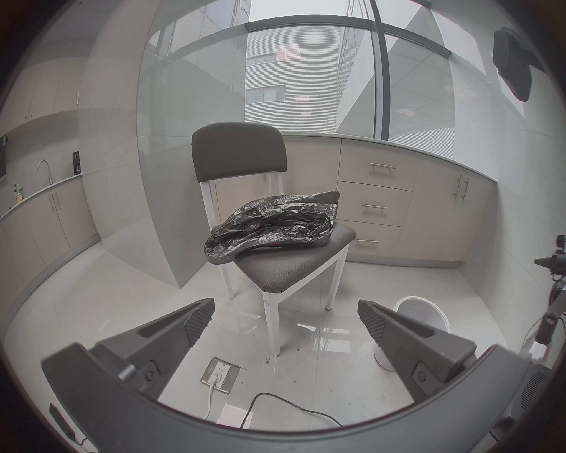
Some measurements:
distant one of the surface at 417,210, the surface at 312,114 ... The surface at 312,114
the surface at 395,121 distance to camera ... 34.7 inches
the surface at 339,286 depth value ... 32.5 inches
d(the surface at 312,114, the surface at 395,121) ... 26.6 inches
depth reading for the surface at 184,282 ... 30.4 inches
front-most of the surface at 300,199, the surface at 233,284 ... The surface at 300,199
